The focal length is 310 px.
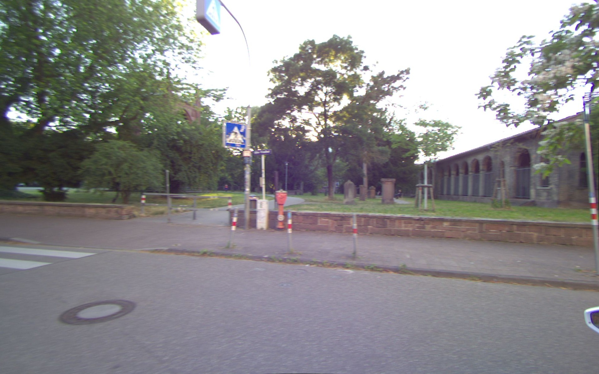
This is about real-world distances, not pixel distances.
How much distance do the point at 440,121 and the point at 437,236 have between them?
24.9ft

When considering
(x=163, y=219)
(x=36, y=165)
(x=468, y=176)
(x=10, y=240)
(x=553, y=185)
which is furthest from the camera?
(x=468, y=176)

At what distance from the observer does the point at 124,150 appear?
43.3ft

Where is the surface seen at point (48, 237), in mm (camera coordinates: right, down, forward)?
(-7054, 1299, 8549)

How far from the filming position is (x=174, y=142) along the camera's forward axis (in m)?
22.1

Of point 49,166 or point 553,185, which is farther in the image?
point 553,185

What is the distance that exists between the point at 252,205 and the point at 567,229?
9.64 metres

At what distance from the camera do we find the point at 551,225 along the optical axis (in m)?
8.38

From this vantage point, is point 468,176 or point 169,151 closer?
point 169,151

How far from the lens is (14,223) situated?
1039 cm

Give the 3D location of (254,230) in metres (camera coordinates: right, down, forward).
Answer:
(-1.47, 1.23, 9.62)

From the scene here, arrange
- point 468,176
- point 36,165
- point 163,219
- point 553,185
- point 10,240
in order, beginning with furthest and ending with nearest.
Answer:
point 468,176 → point 553,185 → point 36,165 → point 163,219 → point 10,240

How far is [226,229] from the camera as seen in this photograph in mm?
7343

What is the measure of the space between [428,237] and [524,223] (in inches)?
102

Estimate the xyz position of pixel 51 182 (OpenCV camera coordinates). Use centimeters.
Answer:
(-1219, -34, 1499)

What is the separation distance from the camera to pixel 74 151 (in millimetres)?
14898

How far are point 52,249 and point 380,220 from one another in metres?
8.51

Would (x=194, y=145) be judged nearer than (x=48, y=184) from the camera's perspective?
No

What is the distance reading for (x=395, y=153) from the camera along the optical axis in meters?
44.1

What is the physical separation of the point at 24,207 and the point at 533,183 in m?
31.1

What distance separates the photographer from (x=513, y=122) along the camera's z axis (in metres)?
7.85

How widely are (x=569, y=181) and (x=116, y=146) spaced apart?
2809 cm

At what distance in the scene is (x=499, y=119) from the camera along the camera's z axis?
8.54 meters
